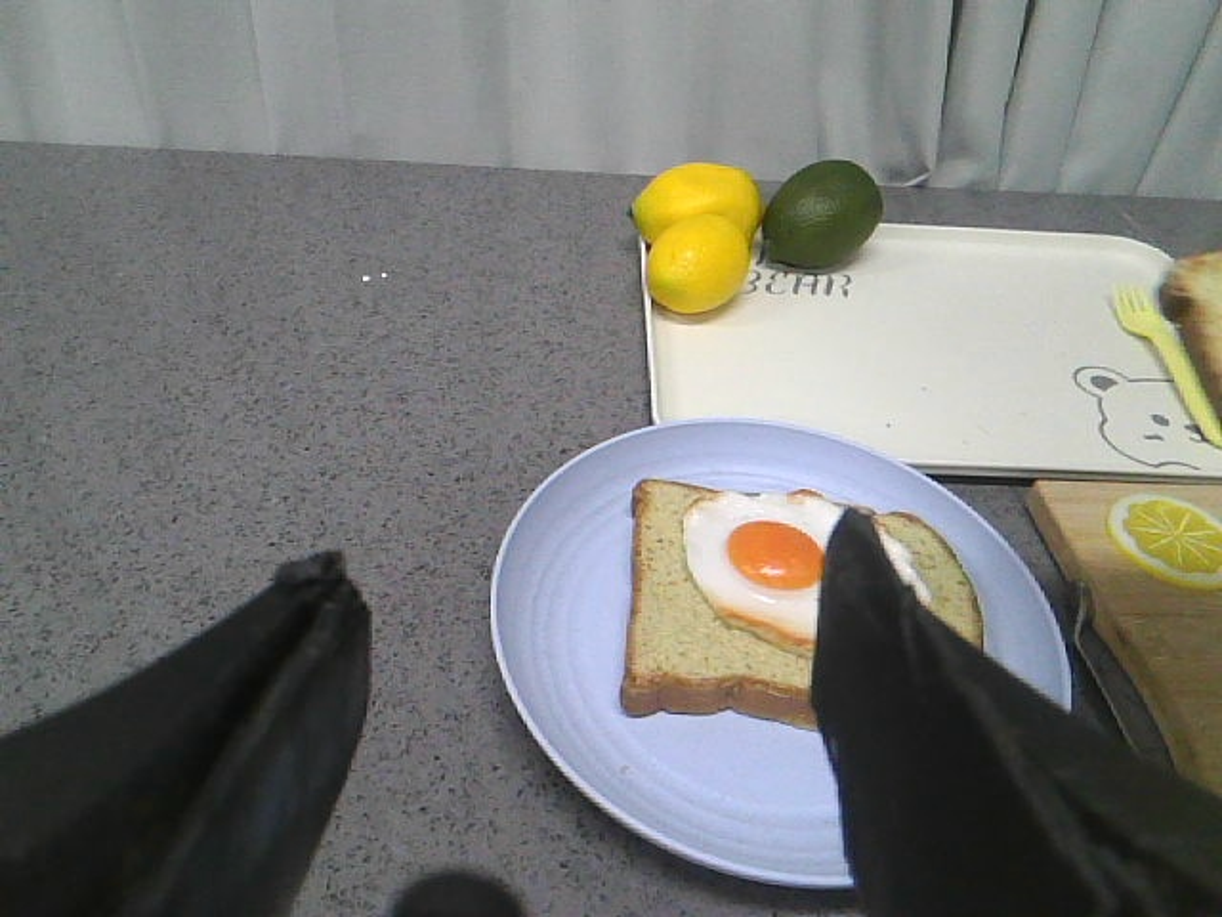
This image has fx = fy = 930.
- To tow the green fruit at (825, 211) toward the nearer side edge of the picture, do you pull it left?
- no
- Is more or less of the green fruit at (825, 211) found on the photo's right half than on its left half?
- more
